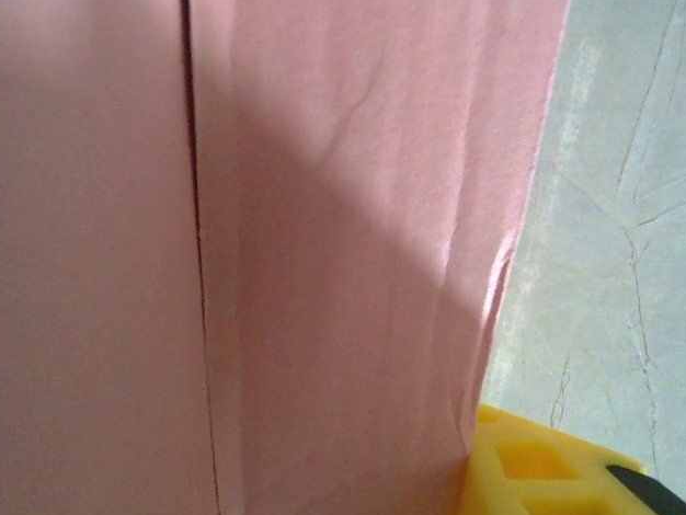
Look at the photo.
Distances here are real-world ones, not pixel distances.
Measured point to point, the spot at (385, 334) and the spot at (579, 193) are 13.2 centimeters apart.
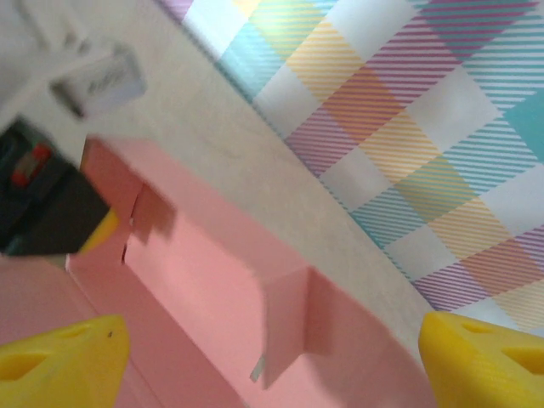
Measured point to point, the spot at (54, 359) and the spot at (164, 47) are 49.9 centimeters apart.
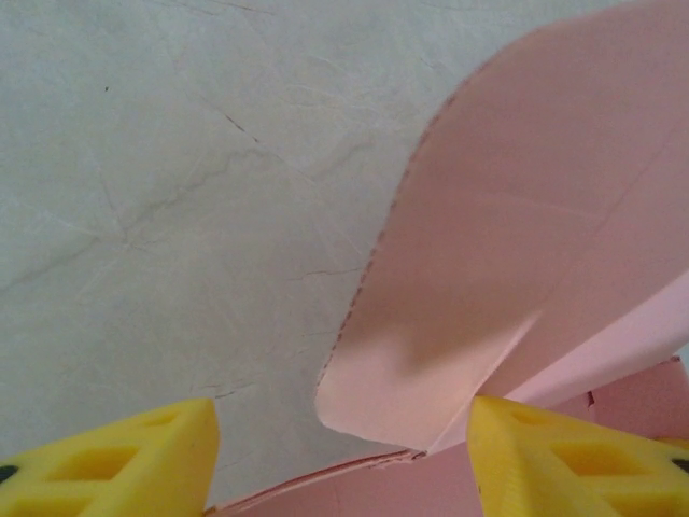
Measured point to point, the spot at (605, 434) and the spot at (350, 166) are 16.2 centimeters apart.
